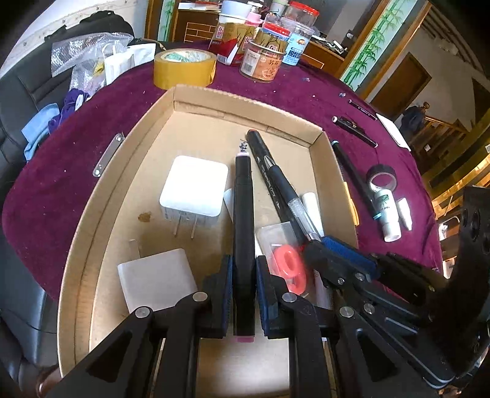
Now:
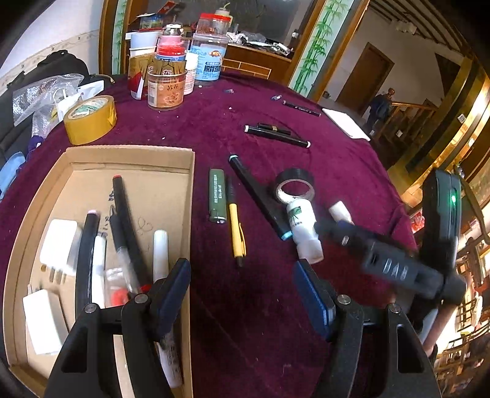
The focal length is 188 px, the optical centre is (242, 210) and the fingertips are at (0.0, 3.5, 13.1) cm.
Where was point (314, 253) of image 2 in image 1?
[396, 232]
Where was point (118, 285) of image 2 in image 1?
[279, 241]
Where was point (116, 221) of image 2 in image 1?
[280, 172]
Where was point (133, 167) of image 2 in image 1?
[257, 127]
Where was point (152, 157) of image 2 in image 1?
[282, 122]
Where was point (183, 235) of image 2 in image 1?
[320, 201]
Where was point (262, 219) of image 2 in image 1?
[360, 199]
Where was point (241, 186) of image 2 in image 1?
[343, 168]
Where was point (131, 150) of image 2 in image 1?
[261, 108]
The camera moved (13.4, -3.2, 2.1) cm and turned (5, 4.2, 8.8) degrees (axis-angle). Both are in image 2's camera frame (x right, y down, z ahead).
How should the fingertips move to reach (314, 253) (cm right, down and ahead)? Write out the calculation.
In image 1: (396, 232)
Lens distortion: too large to triangulate
Depth by eye ≈ 20.0 cm
Right of the camera ≈ 8.3 cm
Down from the camera ≈ 4.9 cm
From the fingertips = (right, down, depth) - fingertips = (8.3, 4.9, 20.0) - (0.0, 3.5, 13.1) = (8.3, 1.4, 6.9) cm
Would the fingertips close on that exact spot? no
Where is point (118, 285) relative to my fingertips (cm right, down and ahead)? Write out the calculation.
In image 1: (279, 241)
Lens distortion: too large to triangulate
Depth by eye ≈ 13.4 cm
Right of the camera ≈ -11.3 cm
Down from the camera ≈ 6.8 cm
From the fingertips = (right, down, depth) - fingertips = (-11.3, 6.8, 13.4) - (0.0, 3.5, 13.1) = (-11.3, 3.3, 0.3) cm
Would the fingertips close on that exact spot? no
